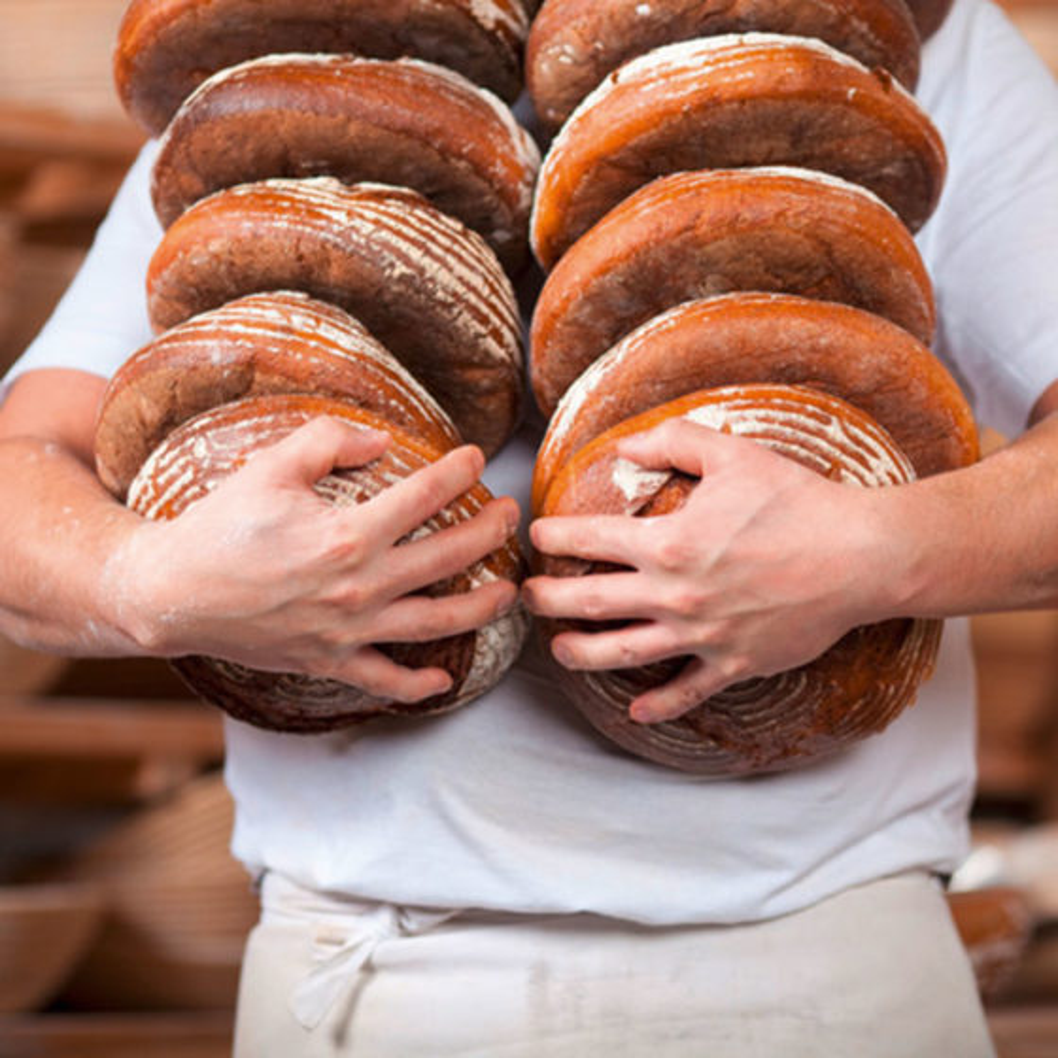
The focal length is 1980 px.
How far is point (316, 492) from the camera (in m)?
0.954
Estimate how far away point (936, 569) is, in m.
0.967
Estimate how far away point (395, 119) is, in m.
1.042
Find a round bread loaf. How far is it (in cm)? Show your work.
Location: (771, 358)
Endpoints: (582, 376), (956, 384)
Apparent size = √((956 - 582)² + (384 - 376)²) = 374 px
Real size ≈ 18.5 cm
Depth = focal length × real size / apparent size = 1980 × 18.5 / 374 = 97.9 cm
